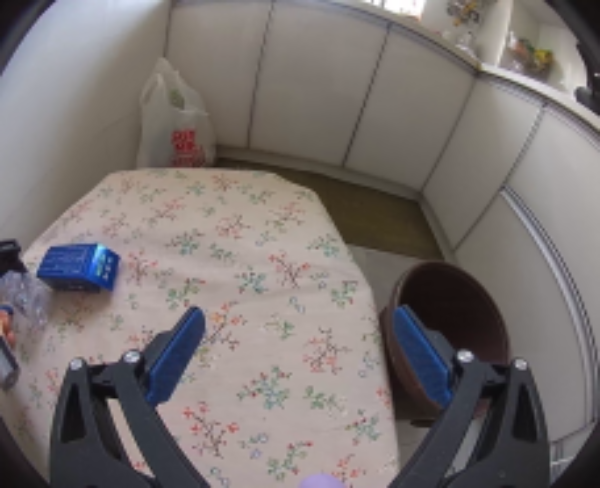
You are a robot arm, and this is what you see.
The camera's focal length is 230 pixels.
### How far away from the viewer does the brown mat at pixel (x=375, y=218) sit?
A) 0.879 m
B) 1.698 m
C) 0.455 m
A

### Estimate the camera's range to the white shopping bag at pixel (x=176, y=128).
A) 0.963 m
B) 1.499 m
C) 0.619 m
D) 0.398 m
C

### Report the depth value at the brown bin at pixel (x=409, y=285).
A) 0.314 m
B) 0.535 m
A

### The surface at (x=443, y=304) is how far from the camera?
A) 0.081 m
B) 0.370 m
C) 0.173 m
B

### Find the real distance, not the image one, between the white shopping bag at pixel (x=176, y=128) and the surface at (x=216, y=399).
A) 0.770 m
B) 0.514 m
A

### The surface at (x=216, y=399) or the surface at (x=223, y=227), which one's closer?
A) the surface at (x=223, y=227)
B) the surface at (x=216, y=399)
B

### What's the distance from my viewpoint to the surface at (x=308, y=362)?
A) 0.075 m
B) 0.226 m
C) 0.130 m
B

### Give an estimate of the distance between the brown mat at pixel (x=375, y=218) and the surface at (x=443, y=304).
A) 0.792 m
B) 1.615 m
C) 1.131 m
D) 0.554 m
D

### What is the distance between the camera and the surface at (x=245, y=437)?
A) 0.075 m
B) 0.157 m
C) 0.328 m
B

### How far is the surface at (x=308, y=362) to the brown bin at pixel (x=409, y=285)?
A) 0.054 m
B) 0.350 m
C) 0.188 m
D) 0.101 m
C

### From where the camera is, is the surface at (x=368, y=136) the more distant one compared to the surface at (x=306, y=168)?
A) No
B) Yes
A

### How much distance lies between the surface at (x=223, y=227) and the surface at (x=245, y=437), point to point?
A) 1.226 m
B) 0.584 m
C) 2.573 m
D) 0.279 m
D

